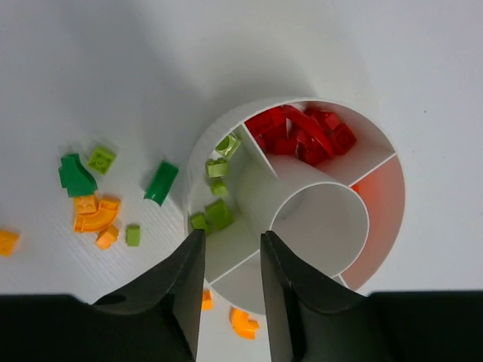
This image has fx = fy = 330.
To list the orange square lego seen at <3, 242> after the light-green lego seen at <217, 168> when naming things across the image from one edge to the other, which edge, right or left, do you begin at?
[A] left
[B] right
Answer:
[B]
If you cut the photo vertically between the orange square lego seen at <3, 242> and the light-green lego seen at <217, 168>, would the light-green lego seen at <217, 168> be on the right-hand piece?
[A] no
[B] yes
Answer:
[B]
